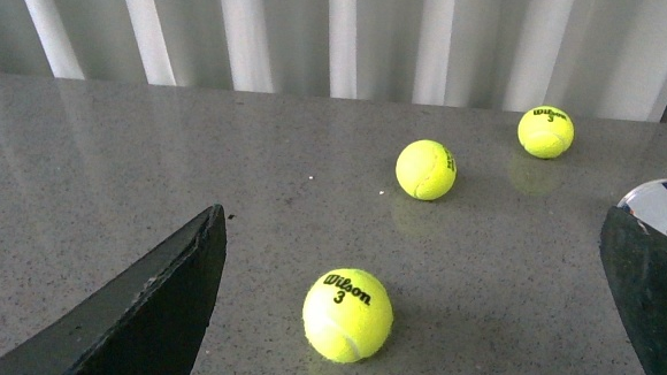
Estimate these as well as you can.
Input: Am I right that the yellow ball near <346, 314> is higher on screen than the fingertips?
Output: no
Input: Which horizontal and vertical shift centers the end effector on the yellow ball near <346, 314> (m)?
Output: left by 0.023 meters, down by 0.204 meters
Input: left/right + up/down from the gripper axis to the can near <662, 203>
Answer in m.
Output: right by 0.224 meters, down by 0.161 meters
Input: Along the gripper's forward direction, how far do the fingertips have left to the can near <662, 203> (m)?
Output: 0.204 meters
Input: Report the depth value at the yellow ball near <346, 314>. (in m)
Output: 0.320 meters
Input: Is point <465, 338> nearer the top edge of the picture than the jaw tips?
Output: no
